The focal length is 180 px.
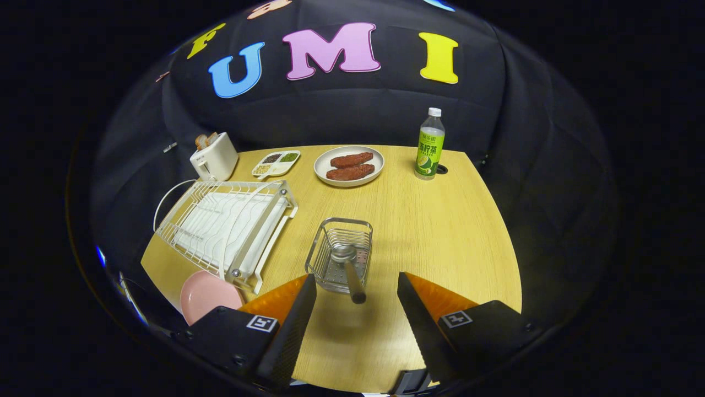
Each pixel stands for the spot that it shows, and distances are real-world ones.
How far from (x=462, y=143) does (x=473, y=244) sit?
2.000 feet

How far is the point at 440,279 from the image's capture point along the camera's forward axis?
25.5 cm

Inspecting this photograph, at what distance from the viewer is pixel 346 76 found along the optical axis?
48.2cm

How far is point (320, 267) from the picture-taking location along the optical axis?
263 millimetres

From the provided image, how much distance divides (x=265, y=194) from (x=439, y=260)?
0.42 m

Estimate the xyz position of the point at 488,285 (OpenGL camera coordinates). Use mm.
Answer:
(233, -162, -227)

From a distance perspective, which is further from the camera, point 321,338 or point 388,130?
point 388,130

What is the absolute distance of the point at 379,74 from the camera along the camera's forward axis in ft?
1.53

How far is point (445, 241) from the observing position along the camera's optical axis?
0.31 m

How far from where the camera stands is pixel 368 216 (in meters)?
0.37

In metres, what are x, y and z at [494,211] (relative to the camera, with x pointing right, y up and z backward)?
(0.338, -0.016, -0.349)

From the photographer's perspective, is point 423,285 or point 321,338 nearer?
point 423,285

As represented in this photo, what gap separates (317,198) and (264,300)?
1.132 feet

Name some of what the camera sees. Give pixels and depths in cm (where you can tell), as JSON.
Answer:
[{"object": "small square steel-wire basket", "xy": [335, 278]}, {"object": "white wire dish rack", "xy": [226, 229]}, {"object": "cream toaster", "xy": [215, 157], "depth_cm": 44.5}, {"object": "pale wood-grain worktop", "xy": [440, 237], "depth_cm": 31.9}, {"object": "round pink plate", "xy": [206, 295]}]

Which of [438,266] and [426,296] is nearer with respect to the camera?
[426,296]

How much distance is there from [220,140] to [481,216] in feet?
2.78

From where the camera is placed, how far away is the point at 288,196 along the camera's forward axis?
404 mm

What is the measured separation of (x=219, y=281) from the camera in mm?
248
